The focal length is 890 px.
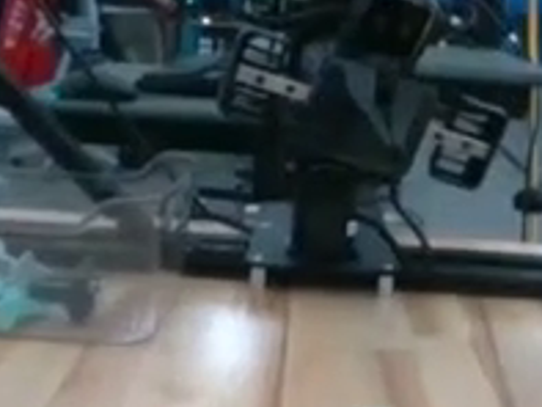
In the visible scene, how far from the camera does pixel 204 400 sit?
542 mm

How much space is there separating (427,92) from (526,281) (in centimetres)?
26.6

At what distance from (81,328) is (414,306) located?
0.894 ft

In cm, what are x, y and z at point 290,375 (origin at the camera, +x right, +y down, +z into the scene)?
(1.3, 11.5, 58.6)

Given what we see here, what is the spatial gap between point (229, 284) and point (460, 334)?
20.0 cm

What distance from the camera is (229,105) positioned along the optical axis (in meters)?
0.58

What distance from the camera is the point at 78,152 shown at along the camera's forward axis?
760 millimetres

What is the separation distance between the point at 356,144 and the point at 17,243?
0.790 ft

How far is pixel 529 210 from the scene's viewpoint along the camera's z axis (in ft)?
4.53

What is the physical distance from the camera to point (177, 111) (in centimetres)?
131.9

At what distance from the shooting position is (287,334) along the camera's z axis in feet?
2.16

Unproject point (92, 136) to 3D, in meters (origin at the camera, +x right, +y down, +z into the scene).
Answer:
(-0.259, -0.094, 1.312)

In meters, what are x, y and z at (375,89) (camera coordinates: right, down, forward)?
(0.066, -0.070, 0.574)

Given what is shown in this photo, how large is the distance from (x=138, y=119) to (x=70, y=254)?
2.325 ft

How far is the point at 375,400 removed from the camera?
0.56m

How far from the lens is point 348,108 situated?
574 mm

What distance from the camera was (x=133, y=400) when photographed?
0.54 metres

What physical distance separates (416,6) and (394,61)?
37 millimetres
